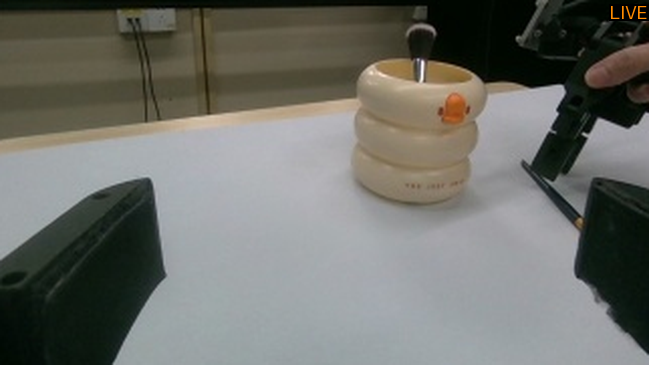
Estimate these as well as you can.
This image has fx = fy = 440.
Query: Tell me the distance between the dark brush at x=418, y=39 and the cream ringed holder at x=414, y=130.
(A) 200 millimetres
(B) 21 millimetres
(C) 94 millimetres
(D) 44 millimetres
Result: C
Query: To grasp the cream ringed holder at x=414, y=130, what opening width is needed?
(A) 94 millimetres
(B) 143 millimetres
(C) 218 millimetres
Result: A
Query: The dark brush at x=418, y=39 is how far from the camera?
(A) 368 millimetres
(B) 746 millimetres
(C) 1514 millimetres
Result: A
